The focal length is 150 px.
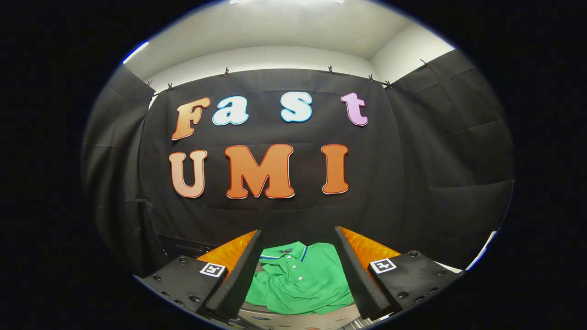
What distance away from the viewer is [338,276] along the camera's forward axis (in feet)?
0.879

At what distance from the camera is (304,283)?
257mm

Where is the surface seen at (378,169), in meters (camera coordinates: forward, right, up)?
(0.834, 0.497, 0.012)

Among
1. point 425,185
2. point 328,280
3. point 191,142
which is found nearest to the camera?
point 328,280

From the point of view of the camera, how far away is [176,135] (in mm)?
767

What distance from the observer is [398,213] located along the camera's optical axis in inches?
32.36

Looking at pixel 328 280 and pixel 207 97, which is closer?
pixel 328 280

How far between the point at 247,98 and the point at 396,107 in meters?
1.061

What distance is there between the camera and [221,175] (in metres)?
0.776

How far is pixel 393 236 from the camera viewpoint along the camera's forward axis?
0.813 metres

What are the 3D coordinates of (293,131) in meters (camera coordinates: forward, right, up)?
(0.819, -0.021, 0.253)

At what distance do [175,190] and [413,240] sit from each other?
5.343 feet

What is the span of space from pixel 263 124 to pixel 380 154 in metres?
0.747

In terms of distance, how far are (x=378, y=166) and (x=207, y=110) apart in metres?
1.181

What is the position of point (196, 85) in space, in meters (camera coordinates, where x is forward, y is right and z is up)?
(0.800, -0.812, 0.789)

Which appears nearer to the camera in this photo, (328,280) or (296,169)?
(328,280)

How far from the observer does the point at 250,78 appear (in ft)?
2.727

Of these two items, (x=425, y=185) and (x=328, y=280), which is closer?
(x=328, y=280)

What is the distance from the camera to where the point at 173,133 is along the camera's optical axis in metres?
0.765

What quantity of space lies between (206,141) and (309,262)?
2.911ft

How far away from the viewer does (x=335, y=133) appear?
0.835m

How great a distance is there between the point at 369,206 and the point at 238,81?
4.236 feet

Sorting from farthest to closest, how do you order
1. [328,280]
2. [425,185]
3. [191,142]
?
1. [191,142]
2. [425,185]
3. [328,280]
